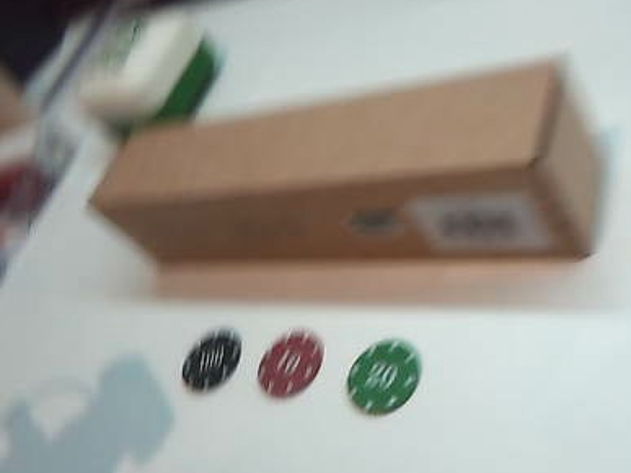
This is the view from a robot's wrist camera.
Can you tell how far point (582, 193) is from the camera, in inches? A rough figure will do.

Roughly 12 inches from the viewpoint.

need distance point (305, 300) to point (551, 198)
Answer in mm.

About 158 millimeters, straight-line.

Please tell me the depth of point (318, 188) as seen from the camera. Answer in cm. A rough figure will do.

It's 36 centimeters away.

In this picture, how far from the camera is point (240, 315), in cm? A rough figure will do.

Looks like 43 centimeters.

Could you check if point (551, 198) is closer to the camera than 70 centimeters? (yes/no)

Yes.

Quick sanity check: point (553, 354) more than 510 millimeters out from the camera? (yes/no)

No.

